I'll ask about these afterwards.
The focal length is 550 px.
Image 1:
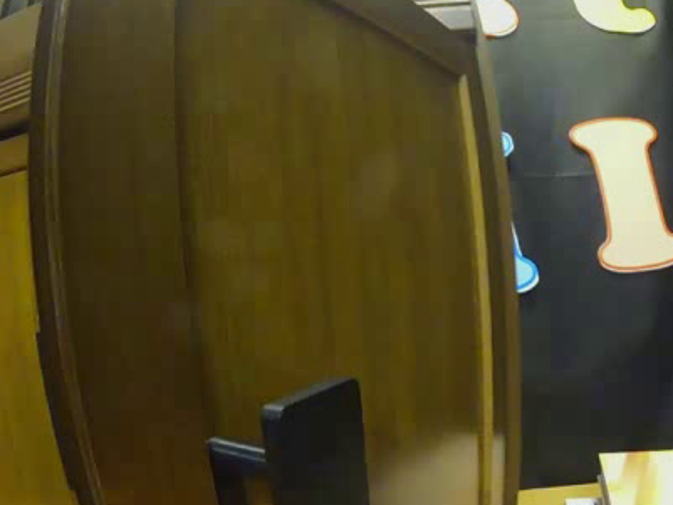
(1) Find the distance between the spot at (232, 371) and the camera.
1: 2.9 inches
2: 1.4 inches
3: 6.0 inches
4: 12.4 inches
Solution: 3
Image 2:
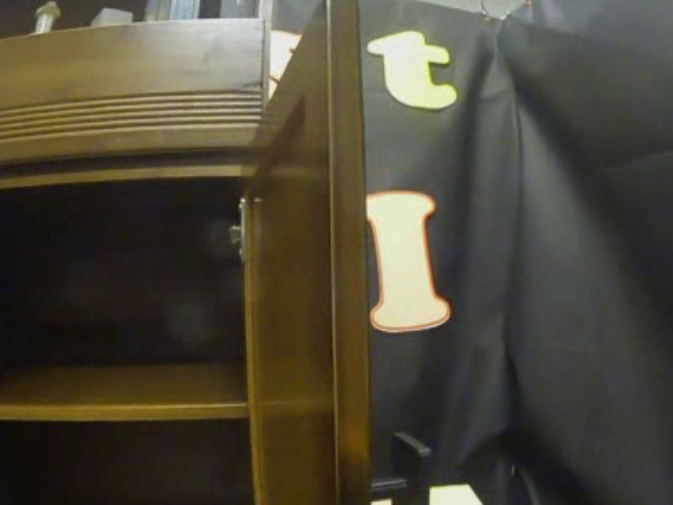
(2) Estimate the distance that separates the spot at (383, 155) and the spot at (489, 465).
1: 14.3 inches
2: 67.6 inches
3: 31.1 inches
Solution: 3
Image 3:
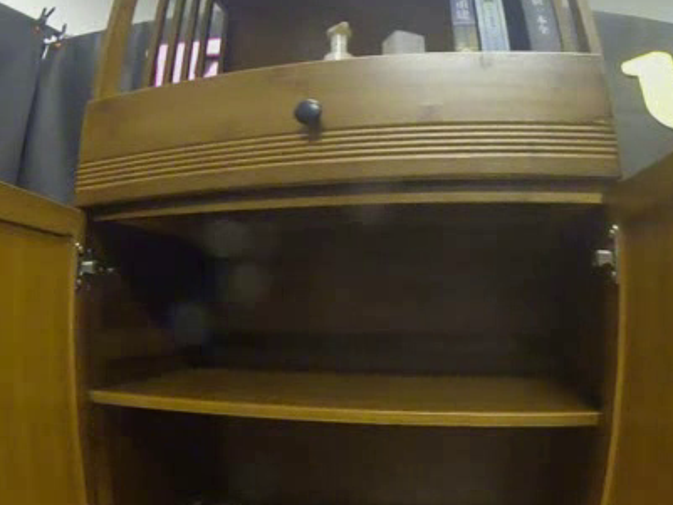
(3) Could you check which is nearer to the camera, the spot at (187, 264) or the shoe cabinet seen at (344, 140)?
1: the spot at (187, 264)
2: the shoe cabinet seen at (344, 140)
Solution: 2
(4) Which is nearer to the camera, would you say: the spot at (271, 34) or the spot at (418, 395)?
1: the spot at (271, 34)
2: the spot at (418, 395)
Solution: 2
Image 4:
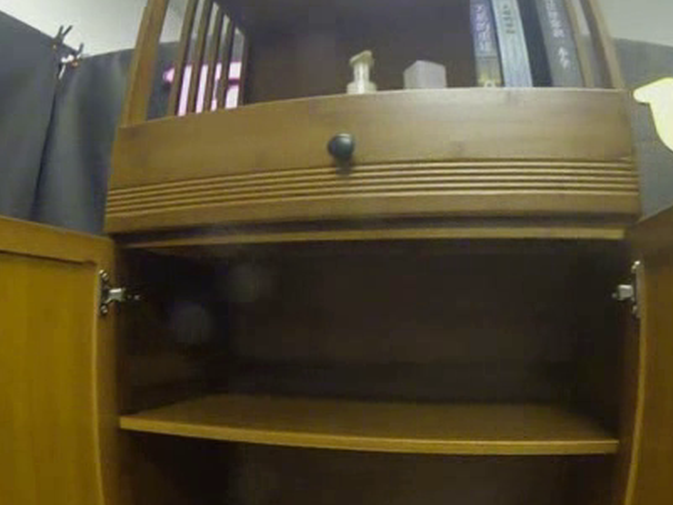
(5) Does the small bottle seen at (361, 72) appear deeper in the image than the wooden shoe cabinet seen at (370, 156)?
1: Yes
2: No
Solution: 1
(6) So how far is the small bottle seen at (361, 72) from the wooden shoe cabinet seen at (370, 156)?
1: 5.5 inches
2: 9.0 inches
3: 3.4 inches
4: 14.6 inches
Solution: 4
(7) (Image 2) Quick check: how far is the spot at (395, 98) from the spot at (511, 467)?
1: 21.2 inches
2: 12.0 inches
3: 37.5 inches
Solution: 3
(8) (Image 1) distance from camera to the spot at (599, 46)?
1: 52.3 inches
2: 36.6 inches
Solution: 2
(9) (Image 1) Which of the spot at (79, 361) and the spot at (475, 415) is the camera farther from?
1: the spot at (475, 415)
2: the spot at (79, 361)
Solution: 1
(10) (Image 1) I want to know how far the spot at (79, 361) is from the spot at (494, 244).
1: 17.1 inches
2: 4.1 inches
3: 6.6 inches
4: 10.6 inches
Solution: 4
